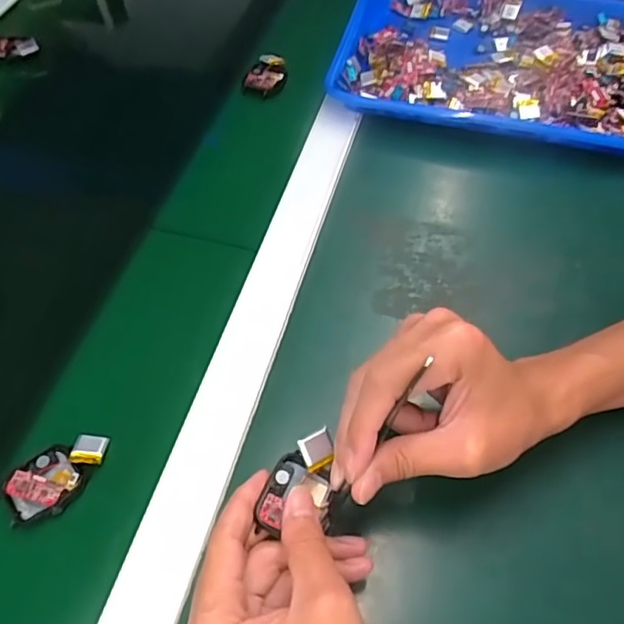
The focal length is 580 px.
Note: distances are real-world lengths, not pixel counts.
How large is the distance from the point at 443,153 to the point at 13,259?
1093mm

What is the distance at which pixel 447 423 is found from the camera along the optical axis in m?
0.301

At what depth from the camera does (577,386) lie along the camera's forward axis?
1.066 feet

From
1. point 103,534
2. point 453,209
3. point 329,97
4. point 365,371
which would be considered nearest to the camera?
point 365,371

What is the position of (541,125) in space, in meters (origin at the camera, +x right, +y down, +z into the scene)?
(0.202, -0.165, 0.505)

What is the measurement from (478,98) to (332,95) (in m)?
0.133

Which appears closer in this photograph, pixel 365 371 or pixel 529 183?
pixel 365 371

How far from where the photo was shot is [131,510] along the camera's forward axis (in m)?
0.361

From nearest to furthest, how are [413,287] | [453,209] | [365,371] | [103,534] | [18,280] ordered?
[365,371], [103,534], [413,287], [453,209], [18,280]

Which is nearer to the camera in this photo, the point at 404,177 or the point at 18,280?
the point at 404,177

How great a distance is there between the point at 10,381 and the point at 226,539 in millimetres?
1194

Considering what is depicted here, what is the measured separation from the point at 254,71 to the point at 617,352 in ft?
1.431

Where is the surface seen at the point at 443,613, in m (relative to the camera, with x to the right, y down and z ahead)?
(0.072, 0.165, 0.319)

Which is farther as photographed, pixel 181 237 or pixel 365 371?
pixel 181 237

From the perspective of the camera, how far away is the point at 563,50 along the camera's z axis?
0.580m

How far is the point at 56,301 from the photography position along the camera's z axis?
1389 mm

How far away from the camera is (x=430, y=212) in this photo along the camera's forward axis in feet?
1.603

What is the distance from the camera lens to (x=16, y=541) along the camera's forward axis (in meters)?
0.345

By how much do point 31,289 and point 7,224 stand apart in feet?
0.503

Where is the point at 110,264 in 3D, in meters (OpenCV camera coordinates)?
(-0.482, -0.115, 1.421)

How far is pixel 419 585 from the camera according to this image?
32.7cm

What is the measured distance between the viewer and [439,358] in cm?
28.7

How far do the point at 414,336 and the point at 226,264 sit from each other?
22.0cm
